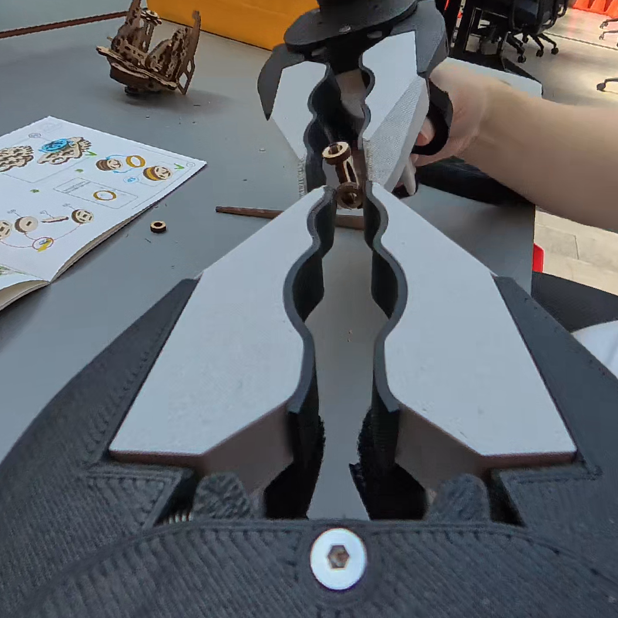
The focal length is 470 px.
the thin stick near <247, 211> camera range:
318 mm
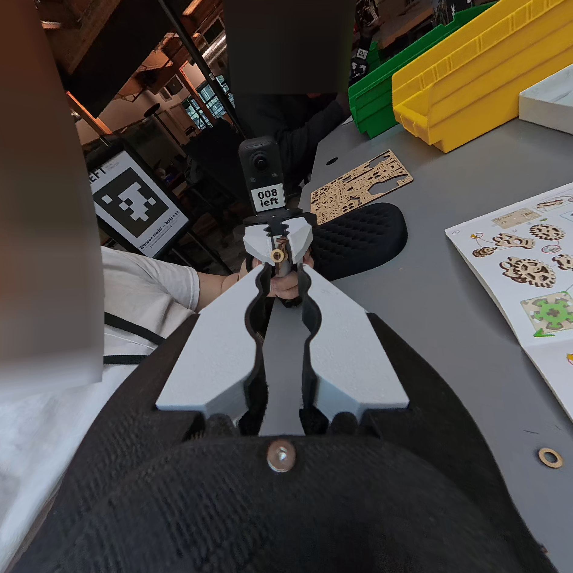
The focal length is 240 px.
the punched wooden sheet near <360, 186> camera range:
457 mm
